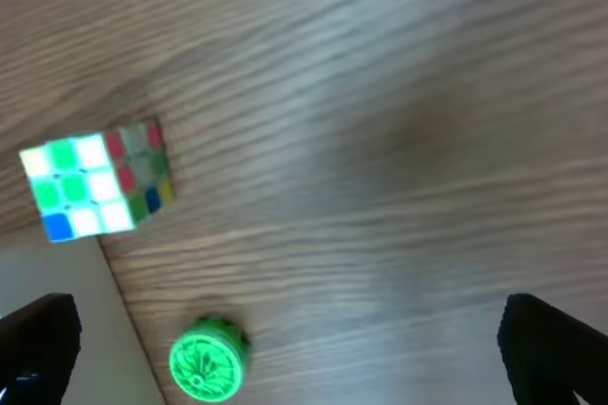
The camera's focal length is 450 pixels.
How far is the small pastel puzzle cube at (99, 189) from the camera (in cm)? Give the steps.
Real size ≈ 5.5 cm
Edges: (88, 134), (109, 232)
Size in pixels = √((109 − 88)² + (232 − 134)²) = 100 px
Distance from the camera = focal length × real size ÷ size in pixels = 450 × 5.5 ÷ 100 = 24.8 cm
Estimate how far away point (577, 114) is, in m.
0.24
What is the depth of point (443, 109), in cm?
25.0
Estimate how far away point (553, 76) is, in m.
0.23
